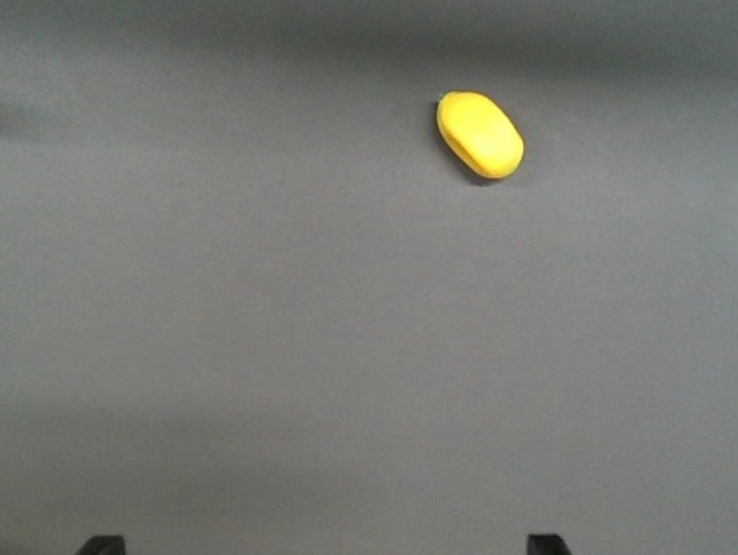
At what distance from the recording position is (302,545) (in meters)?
0.617

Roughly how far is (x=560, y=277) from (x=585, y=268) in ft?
0.071

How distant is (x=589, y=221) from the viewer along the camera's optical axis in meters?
0.585

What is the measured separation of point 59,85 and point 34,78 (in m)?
0.020

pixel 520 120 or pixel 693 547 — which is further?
pixel 693 547

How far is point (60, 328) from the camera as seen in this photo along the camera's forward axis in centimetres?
58.7

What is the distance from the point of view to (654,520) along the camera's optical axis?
0.629 m

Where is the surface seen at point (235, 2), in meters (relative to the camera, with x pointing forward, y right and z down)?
(0.556, -0.104, -0.214)

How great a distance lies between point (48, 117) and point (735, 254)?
574 mm

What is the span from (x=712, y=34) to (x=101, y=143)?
0.496 metres

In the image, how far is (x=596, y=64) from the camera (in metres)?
0.572

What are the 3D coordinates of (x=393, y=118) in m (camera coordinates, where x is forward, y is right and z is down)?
(0.573, 0.020, -0.128)

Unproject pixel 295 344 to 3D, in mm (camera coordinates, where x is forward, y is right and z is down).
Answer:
(594, -63, 57)

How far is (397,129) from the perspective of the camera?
57.4cm

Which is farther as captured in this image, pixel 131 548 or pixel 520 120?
pixel 131 548

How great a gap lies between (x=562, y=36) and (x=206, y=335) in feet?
1.244

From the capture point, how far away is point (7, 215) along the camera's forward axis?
573mm

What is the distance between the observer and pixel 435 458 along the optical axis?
2.005 feet

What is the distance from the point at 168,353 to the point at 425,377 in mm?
221

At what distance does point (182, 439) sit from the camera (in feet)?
1.972

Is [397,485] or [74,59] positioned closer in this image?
[74,59]
